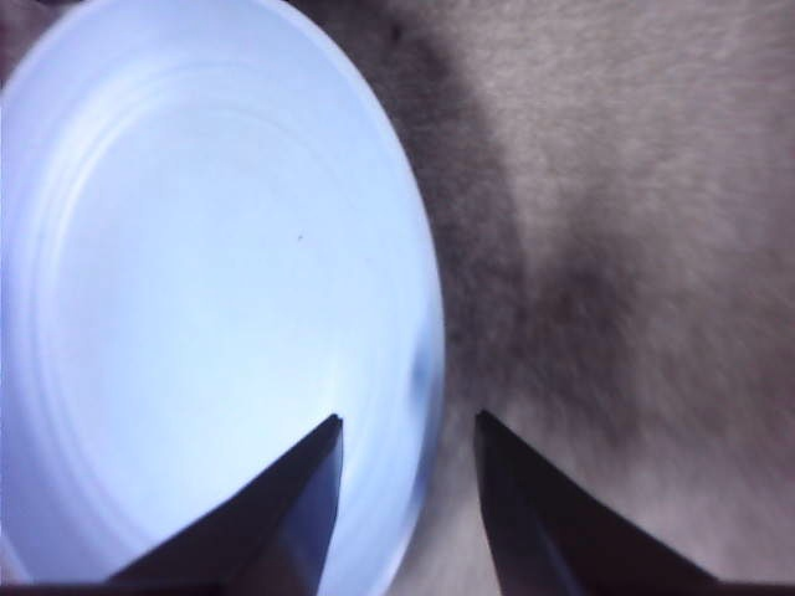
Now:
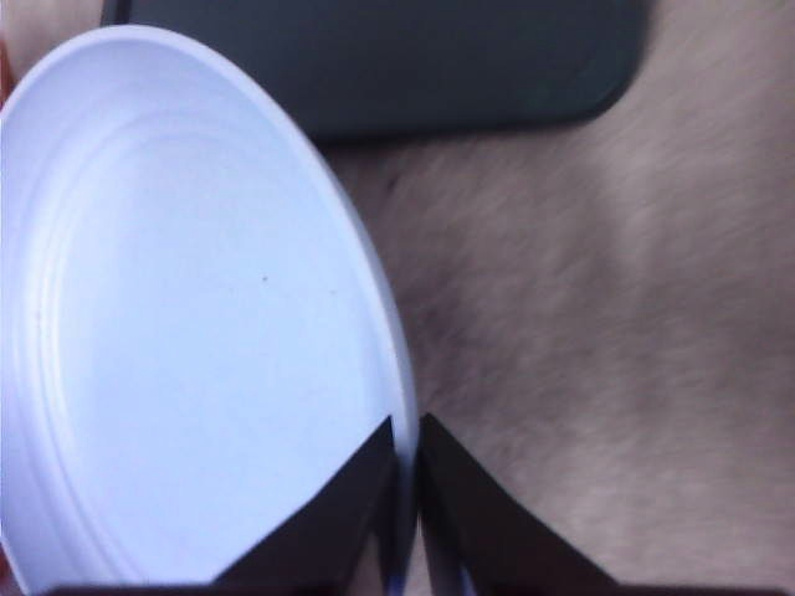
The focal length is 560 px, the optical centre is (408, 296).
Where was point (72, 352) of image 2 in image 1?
out of view
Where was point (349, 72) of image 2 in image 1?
out of view
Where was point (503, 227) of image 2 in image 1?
[561, 100]
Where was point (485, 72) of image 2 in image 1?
out of view
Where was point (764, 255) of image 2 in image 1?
out of view
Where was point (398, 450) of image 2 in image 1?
on the gripper
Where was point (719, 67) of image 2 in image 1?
out of view
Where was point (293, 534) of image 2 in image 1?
on the gripper
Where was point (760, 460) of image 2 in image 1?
out of view
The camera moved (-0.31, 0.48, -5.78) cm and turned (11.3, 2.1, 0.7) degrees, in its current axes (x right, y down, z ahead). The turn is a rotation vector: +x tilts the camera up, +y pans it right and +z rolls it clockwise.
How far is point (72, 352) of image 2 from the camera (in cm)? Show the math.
Match in image 1: out of view, so can't triangulate
Depth ≈ 20.9 cm
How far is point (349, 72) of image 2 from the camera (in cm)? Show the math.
Match in image 1: out of view, so can't triangulate
Depth ≈ 22.8 cm
